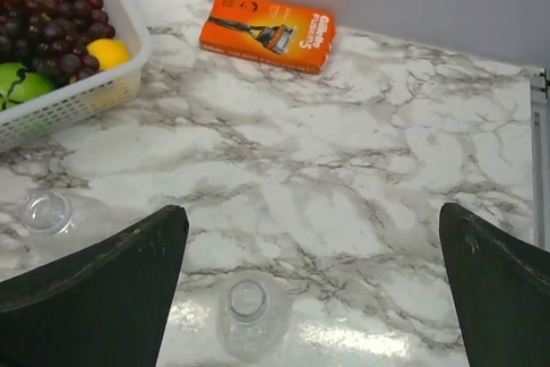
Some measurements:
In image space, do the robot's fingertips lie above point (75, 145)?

no

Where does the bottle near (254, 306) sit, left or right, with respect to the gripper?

left

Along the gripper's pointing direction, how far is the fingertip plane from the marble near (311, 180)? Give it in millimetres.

about 261 millimetres

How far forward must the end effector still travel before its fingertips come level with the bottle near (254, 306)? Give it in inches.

about 4.3 inches

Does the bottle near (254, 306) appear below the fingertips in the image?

yes

